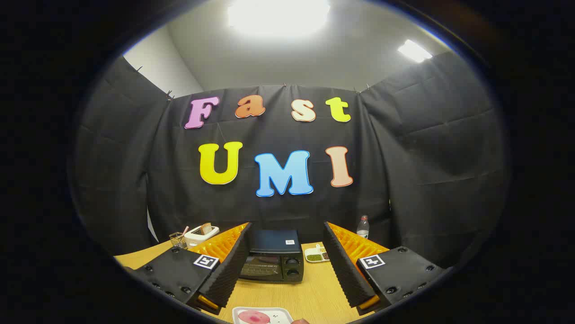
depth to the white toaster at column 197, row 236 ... 0.471 m
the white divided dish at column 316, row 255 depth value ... 0.550 m
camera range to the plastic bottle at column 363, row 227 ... 0.564 m
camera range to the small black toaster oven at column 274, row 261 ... 0.348 m
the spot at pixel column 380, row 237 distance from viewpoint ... 0.774 m
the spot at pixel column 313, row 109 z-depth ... 1.028 m
